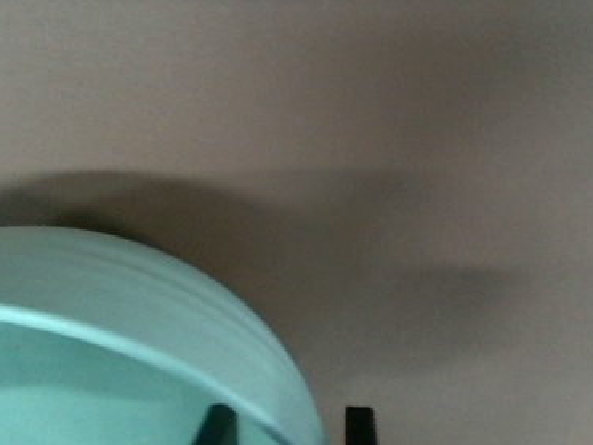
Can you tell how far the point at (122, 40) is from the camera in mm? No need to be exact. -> About 129 millimeters
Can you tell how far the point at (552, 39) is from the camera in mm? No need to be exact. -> About 122 millimeters
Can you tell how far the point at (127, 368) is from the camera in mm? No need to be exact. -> About 171 millimeters
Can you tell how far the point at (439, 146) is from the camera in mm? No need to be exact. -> About 137 millimeters
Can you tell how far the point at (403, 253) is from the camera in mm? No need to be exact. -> About 154 millimeters
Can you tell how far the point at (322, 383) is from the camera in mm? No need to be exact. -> About 182 millimeters
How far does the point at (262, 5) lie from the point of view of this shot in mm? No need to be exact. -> About 123 millimeters
